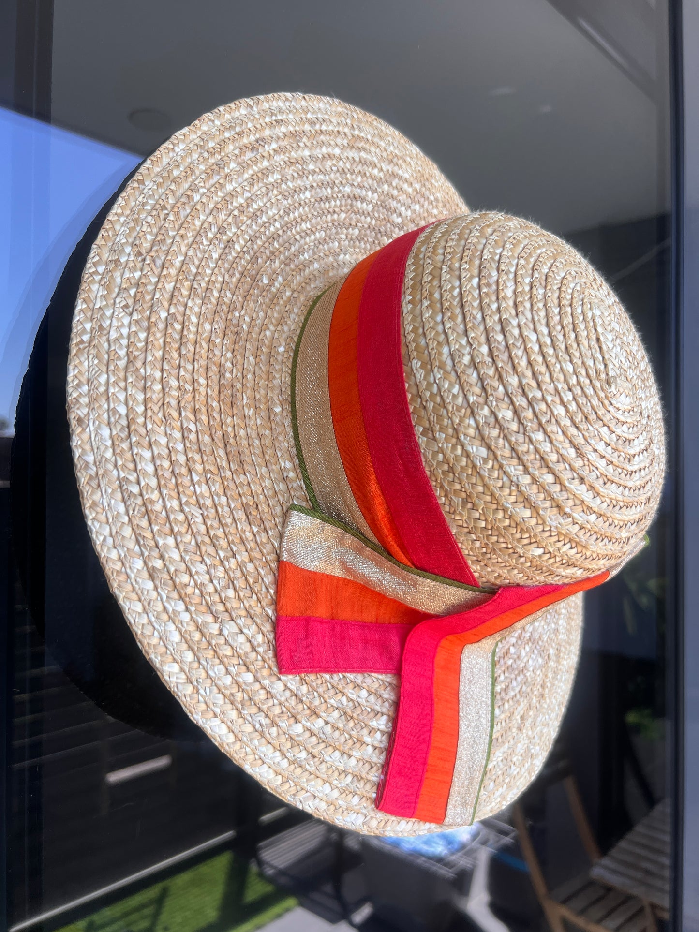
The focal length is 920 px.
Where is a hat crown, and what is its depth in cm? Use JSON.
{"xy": [528, 403], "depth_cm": 38.2}
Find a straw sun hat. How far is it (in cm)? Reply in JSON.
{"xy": [352, 458], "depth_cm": 42.5}
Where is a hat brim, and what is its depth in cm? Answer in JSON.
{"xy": [235, 441], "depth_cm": 44.0}
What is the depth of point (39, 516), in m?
0.459
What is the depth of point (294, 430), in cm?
46.0
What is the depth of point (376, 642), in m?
0.476
